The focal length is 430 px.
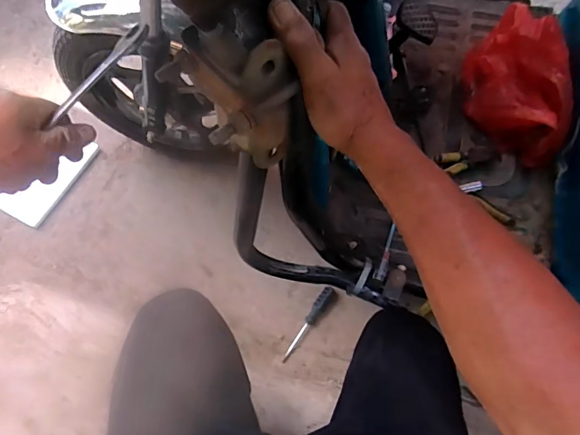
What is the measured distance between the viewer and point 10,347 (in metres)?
0.928

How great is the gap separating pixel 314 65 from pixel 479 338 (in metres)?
0.220

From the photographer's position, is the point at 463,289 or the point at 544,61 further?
the point at 544,61

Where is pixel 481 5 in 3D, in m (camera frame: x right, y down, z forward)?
(0.424, -0.466, 0.954)

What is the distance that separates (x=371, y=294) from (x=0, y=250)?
36.55 inches

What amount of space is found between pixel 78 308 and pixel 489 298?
0.981m

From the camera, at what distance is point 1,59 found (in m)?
1.354

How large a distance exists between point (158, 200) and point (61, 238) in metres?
0.252

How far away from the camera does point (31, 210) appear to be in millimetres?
1115

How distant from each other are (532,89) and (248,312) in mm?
725

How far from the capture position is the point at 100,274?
3.545 ft

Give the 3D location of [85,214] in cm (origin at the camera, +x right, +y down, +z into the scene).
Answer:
(-52.8, -0.6, 114.2)

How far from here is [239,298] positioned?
100.1 cm

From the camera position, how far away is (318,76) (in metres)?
0.322

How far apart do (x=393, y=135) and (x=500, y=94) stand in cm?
53.0

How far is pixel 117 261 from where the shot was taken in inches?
43.43

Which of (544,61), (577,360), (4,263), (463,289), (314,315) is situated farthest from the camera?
(4,263)

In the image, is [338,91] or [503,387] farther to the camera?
[338,91]

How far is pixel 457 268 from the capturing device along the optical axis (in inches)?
11.23

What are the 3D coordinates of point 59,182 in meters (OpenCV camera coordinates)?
(-0.585, -0.089, 1.130)

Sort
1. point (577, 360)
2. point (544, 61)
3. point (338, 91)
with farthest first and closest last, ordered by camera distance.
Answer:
1. point (544, 61)
2. point (338, 91)
3. point (577, 360)

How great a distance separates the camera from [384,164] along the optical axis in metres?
0.327

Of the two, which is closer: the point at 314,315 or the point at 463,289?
the point at 463,289
